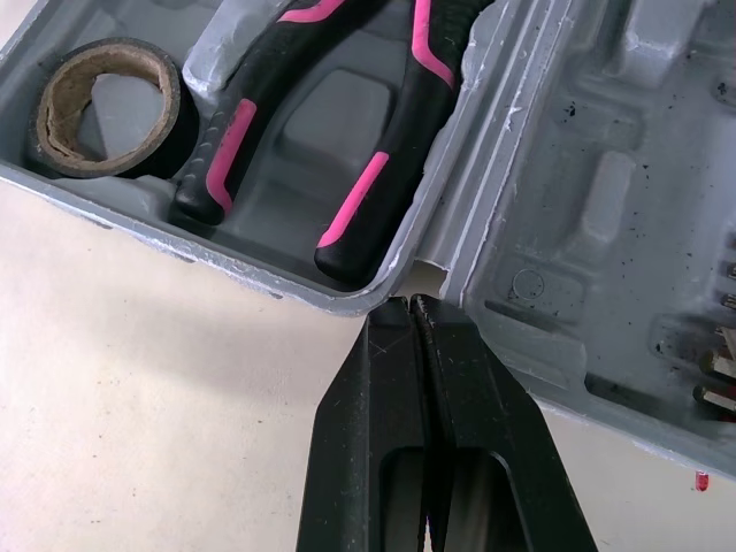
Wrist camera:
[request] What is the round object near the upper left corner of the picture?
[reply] It is a roll of black tape with a cardboard core.
[request] What's the distance from my viewpoint to the spot at (78, 472)? Answer in a sentence.
[reply] It's roughly 10.5 cm from the lens.
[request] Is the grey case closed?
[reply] No, the grey case is open.
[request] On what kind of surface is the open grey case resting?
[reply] A pale, cream-coloured flat surface.
[request] Estimate how far the cardboard-cored black tape roll located at (105, 121) lies from the spot at (521, 185) in the physical scene. Answer in a sentence.
[reply] I'd say 11.2 cm.
